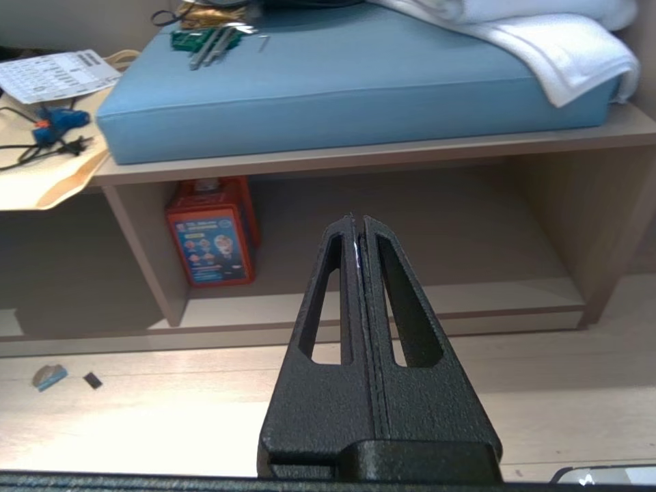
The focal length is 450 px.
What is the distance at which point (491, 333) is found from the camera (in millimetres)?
881

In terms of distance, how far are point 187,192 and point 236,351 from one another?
1.084 feet

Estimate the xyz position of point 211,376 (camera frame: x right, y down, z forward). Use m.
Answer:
(-0.224, 0.252, 0.853)

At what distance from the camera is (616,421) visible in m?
0.74

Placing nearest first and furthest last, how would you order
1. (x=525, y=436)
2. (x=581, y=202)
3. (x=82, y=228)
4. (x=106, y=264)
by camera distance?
(x=525, y=436)
(x=581, y=202)
(x=106, y=264)
(x=82, y=228)

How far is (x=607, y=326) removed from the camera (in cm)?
87.5

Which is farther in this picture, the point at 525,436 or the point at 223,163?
the point at 525,436

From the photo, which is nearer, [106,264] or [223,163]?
[223,163]

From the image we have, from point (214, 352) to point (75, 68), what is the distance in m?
0.64

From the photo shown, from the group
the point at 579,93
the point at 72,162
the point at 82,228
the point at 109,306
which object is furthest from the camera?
the point at 82,228

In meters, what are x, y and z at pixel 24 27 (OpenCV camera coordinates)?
(-0.665, -0.479, 0.961)

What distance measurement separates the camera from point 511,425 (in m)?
0.75

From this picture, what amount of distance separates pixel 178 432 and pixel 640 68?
931 millimetres

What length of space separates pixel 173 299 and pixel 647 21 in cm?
87.0

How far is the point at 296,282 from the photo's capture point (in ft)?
3.03

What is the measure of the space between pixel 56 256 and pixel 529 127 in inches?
40.31

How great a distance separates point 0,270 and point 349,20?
0.95 meters

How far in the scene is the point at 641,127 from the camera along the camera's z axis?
0.62 metres

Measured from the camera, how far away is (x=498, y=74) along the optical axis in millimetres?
587

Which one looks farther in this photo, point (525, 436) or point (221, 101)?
point (525, 436)

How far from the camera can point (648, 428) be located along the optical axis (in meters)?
0.73

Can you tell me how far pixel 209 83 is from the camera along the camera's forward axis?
0.61 meters

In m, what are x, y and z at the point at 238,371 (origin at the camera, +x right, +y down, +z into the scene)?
(-0.173, 0.242, 0.857)
